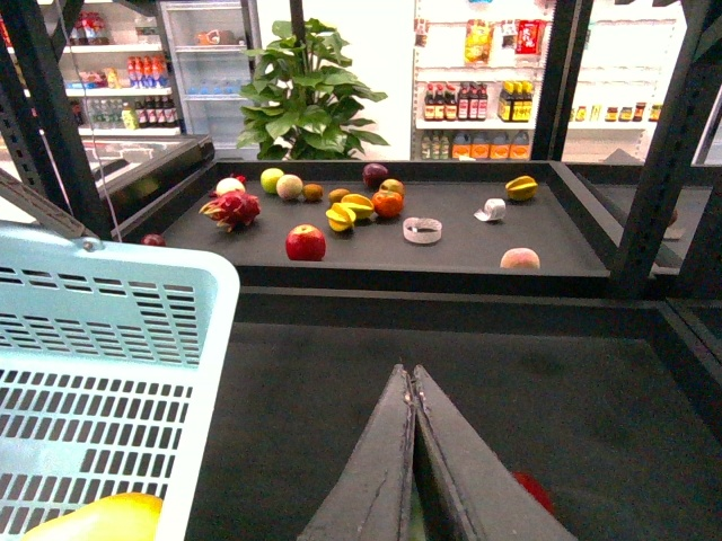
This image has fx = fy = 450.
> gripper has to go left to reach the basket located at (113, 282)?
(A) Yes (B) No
A
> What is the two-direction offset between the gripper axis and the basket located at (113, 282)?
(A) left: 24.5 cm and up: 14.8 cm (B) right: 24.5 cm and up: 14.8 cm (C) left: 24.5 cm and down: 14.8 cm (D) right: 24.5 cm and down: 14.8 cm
C
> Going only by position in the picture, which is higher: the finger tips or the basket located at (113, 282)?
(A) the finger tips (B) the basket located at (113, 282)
B
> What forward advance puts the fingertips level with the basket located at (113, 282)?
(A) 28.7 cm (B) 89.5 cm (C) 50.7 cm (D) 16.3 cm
A
